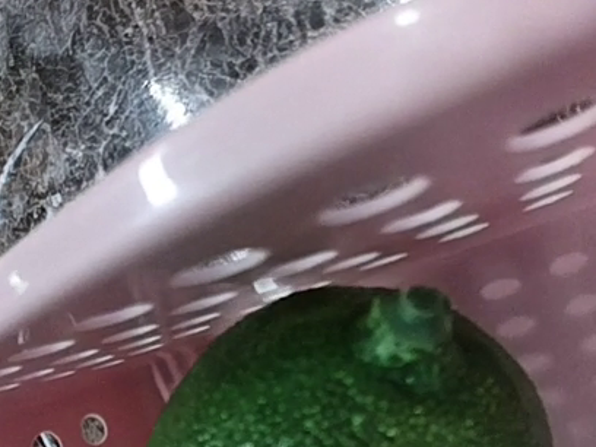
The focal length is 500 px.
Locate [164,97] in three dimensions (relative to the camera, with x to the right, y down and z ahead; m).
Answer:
(-0.038, -0.036, 0.137)

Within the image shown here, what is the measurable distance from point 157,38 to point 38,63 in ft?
0.20

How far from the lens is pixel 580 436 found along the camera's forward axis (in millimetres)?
86

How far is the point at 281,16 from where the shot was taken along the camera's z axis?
4.75 inches

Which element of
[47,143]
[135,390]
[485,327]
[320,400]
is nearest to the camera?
[320,400]

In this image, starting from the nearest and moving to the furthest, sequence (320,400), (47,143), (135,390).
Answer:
(320,400) < (135,390) < (47,143)

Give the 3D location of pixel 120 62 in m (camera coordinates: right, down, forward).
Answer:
(-0.056, -0.051, 0.146)

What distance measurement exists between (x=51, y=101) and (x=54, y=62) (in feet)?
0.05

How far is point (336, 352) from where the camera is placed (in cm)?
5.7

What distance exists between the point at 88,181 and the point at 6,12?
10.3cm

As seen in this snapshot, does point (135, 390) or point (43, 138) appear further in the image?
point (43, 138)

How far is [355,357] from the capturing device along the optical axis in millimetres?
56

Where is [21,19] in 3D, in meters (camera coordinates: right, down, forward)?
(-0.114, -0.085, 0.174)

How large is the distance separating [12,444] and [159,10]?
0.12m

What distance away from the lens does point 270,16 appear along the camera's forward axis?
0.400 feet

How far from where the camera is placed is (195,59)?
13.2cm

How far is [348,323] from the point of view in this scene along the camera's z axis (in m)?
0.06

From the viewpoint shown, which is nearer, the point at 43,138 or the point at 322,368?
the point at 322,368

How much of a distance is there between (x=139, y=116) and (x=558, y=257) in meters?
0.12

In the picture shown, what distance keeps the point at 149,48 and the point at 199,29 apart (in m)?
0.02

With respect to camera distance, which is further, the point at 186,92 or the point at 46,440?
the point at 186,92

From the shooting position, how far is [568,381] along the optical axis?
3.46 inches

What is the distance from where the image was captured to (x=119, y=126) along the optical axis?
5.71 inches
